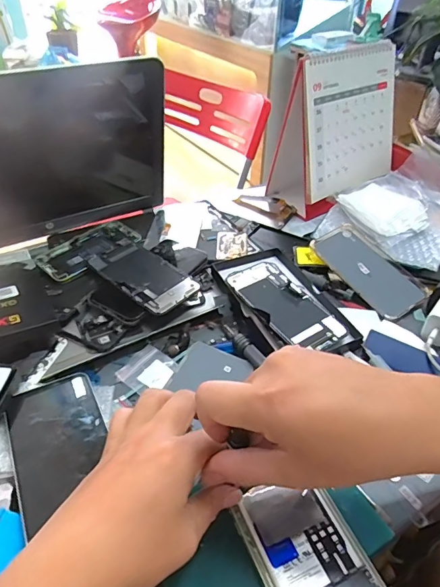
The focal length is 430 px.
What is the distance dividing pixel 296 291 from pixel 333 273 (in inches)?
2.83

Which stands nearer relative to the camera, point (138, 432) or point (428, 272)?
point (138, 432)

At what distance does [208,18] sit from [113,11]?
1.745ft

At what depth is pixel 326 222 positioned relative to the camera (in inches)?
25.08

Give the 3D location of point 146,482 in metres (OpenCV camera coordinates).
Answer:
(-0.044, 0.113, 0.256)

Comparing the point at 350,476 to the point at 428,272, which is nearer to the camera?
the point at 350,476

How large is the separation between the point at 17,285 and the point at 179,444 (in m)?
0.305

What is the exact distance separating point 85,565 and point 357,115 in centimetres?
68.5

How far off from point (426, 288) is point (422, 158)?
0.257 meters

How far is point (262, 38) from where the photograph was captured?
6.841ft

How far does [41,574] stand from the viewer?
22.2 centimetres

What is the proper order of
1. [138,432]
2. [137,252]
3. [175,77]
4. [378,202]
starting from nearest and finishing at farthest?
[138,432], [137,252], [378,202], [175,77]

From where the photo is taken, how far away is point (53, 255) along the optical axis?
21.68 inches

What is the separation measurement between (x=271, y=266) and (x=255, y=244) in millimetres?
83

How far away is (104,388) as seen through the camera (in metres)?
0.419

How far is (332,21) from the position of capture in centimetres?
221.7

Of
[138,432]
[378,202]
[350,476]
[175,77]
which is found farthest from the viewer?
[175,77]

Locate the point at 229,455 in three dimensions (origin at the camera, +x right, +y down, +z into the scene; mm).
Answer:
(6, 108, 282)

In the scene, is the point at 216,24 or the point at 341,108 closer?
the point at 341,108

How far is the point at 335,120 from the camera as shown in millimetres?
653

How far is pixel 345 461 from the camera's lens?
0.778 feet

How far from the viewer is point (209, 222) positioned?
640 millimetres

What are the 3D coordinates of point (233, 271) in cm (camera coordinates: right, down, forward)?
(1.7, -2.8, 53.5)
